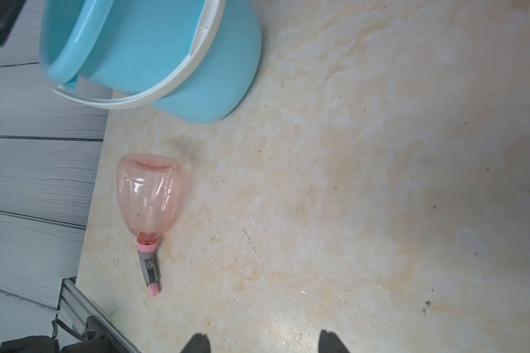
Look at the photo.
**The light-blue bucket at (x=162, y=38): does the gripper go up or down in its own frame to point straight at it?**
Up

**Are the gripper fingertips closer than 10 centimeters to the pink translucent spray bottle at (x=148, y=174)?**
No

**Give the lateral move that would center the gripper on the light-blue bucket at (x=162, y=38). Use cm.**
9.0 centimeters to the left

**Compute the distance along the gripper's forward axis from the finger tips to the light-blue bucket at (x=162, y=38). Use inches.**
6.9 inches

